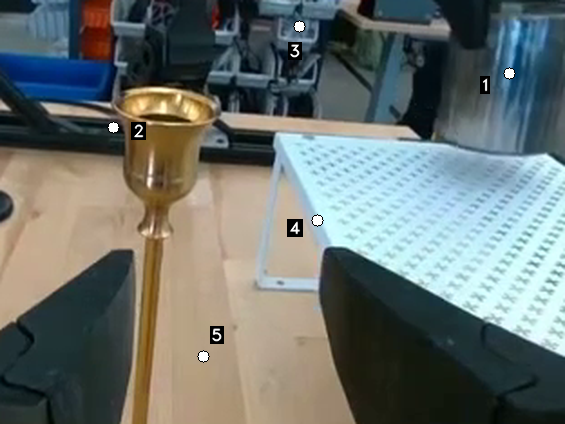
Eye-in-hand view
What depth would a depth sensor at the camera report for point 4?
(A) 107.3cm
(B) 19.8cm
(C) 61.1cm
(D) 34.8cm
D
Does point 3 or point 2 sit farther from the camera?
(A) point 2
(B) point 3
B
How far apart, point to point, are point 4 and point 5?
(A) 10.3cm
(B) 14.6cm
B
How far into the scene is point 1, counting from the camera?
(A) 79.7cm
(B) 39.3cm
B
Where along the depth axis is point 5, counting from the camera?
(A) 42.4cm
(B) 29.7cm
A
